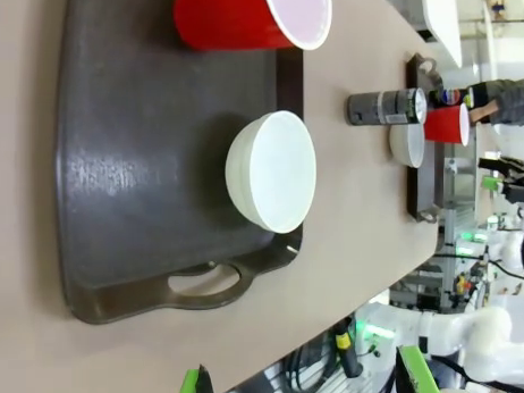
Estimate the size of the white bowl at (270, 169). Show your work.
Physical span ~ 10.3 cm
Edge pixels: (270, 113), (270, 231)
Apparent span = 231 - 113 = 118 px
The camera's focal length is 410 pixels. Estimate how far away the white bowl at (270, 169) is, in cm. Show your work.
Depth = focal length * physical span / apparent span = 410 * 10.3 / 118 = 35.8 cm
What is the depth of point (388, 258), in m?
0.82
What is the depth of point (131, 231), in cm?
30.1
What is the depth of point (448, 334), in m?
0.99
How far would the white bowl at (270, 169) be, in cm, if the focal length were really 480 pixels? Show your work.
Depth = focal length * physical span / apparent span = 480 * 10.3 / 118 = 41.9 cm
